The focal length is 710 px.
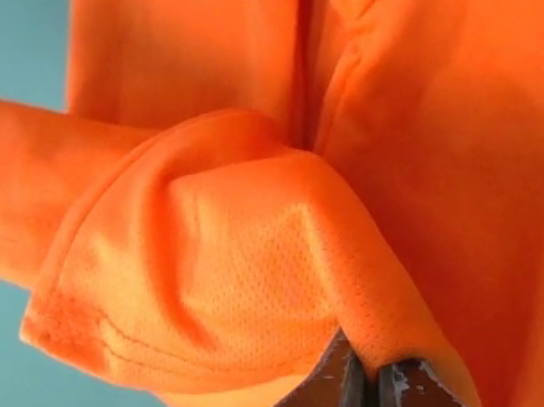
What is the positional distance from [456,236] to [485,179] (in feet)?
0.057

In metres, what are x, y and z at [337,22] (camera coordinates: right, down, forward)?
(0.019, -0.050, 0.197)

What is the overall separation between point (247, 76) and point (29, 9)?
5.05 inches

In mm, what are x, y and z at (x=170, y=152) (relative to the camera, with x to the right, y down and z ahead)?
(-22, -12, 168)

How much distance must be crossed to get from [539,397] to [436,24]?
101mm

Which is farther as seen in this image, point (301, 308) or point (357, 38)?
point (357, 38)

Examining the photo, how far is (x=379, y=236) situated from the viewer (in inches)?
5.35

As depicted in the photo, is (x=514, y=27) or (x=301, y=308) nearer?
(x=301, y=308)

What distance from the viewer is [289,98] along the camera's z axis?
0.208 m

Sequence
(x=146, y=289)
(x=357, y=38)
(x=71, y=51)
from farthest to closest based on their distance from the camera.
(x=71, y=51) > (x=357, y=38) > (x=146, y=289)

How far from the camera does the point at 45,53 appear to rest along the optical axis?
0.302 m

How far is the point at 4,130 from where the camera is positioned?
21.0 cm

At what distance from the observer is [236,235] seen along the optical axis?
0.476 feet

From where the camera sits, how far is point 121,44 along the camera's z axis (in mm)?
259

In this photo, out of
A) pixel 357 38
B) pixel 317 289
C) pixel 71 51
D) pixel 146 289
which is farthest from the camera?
pixel 71 51

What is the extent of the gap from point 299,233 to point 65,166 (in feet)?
0.280

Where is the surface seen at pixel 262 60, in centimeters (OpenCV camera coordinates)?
(-0.2, -4.2, 21.1)

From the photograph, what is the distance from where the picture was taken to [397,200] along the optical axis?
7.56 inches

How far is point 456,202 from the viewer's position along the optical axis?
0.182 m

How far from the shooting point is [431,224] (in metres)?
0.187

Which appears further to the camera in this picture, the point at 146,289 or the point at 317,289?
the point at 146,289

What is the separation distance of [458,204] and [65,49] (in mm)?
179

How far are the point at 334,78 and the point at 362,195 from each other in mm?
33
